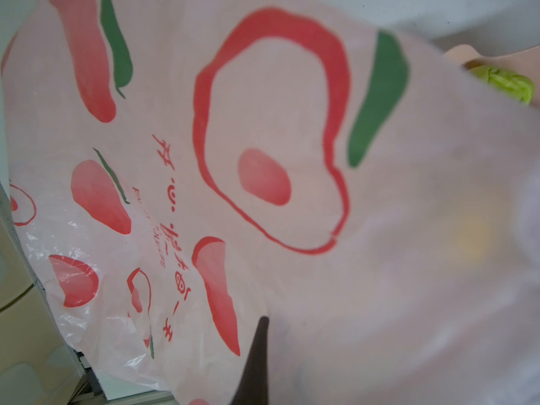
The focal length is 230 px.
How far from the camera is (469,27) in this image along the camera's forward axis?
0.820ft

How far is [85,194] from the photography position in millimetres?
163

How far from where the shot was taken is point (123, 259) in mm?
177

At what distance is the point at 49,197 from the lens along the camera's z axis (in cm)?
17.2

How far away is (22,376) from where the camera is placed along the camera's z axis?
0.339 meters

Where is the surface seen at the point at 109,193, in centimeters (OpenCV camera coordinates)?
(-11.0, -0.6, 15.8)

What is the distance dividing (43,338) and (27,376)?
46mm

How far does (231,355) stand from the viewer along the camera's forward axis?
0.133m

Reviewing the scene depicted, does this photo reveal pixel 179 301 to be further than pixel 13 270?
No

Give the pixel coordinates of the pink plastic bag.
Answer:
(268, 140)

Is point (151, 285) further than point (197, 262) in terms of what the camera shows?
Yes

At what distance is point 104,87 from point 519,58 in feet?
1.348

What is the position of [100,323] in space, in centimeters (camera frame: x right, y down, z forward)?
(-15.4, 10.3, 20.8)

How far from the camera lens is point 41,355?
0.365 meters

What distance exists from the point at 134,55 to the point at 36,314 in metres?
0.456

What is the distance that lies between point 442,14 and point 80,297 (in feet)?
1.509

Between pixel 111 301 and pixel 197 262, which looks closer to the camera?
pixel 197 262

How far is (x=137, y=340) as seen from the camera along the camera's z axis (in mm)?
197
